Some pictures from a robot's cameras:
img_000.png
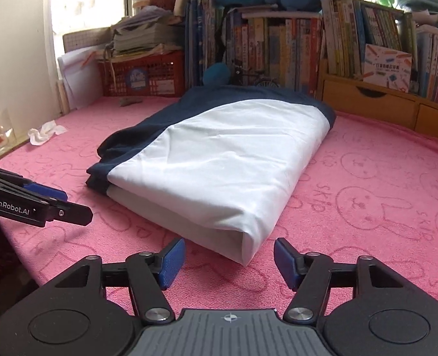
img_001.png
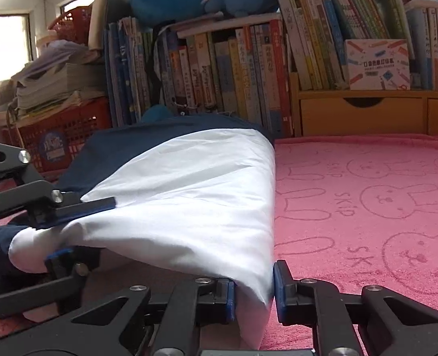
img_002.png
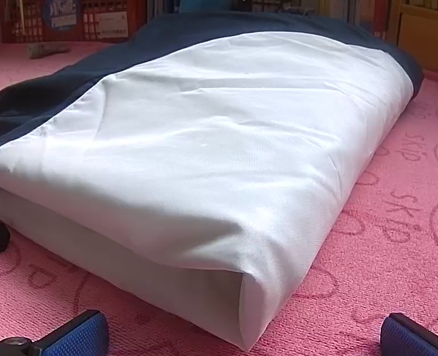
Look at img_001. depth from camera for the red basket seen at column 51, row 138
Somewhere near 24.7 inches.

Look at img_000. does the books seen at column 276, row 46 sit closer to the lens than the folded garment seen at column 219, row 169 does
No

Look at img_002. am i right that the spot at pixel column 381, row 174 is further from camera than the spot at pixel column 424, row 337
Yes

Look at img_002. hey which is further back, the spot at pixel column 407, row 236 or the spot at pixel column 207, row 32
It's the spot at pixel column 207, row 32.

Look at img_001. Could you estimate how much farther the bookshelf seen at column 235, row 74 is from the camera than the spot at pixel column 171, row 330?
I'd say 19.5 inches.

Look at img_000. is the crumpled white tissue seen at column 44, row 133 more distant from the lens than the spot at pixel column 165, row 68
No

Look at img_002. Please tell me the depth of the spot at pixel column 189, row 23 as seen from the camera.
It's 13.4 inches away.

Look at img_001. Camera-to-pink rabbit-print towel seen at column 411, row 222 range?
It's roughly 8.9 inches from the lens.

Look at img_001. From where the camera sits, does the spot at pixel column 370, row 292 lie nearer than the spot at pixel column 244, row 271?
Yes

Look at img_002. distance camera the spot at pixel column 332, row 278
Roughly 6.9 inches.

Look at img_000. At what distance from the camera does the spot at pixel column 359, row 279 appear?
Close to 2.7 inches.

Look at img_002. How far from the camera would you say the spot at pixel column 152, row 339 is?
Around 5.8 inches.

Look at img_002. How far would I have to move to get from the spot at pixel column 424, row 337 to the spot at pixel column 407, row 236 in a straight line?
Straight line: 4.4 inches.

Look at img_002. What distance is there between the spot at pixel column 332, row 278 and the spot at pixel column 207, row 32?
8.5 inches or so.

